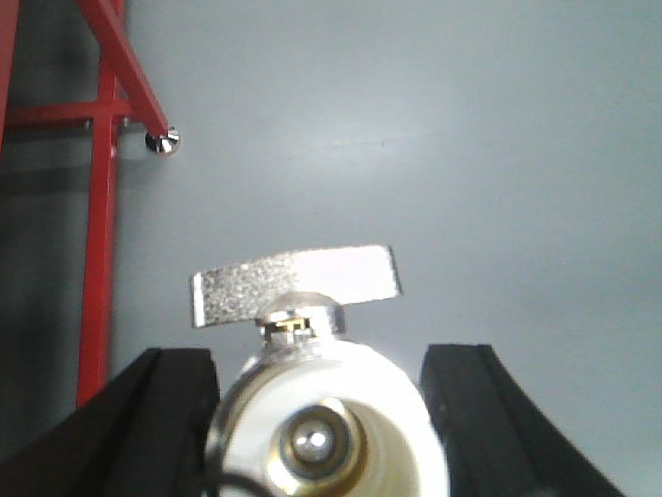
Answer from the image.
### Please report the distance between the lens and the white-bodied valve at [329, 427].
Maybe 5 in.

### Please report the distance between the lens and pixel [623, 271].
Maybe 49 in.

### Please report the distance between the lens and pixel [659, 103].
Maybe 53 in.

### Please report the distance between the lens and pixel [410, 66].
Maybe 54 in.

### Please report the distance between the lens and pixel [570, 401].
Maybe 46 in.

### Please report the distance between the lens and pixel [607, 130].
Maybe 51 in.

